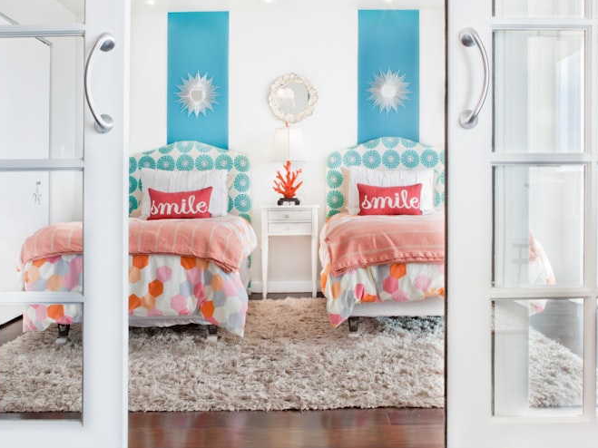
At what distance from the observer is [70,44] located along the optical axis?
48.6 inches

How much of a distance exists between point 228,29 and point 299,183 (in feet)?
4.96

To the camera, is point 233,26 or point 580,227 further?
point 233,26

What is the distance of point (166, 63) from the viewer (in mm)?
4477

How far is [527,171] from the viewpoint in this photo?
4.20ft

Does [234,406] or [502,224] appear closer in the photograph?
[502,224]

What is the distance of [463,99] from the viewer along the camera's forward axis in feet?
4.00

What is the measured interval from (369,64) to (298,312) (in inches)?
92.4

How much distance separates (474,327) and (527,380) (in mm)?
212

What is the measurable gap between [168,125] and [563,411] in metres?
3.95

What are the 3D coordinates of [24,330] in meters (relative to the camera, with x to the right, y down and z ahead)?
(-0.70, 0.27, 1.31)

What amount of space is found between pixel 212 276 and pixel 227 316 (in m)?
0.22

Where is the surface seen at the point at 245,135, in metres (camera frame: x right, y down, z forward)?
(-0.48, -0.79, 4.51)

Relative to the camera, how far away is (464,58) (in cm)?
122

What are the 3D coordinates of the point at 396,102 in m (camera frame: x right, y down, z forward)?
(0.86, -1.08, 4.47)

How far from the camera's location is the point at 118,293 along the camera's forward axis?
1.23 meters

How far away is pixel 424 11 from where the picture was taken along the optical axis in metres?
4.41

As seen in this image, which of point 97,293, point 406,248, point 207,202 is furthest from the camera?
point 207,202

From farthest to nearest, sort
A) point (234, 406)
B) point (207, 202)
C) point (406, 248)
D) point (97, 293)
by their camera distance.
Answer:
point (207, 202)
point (406, 248)
point (234, 406)
point (97, 293)

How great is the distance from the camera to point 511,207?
50.4 inches

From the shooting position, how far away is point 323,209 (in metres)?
4.49

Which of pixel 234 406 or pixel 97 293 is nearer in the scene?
pixel 97 293

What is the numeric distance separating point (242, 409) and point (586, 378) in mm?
1140
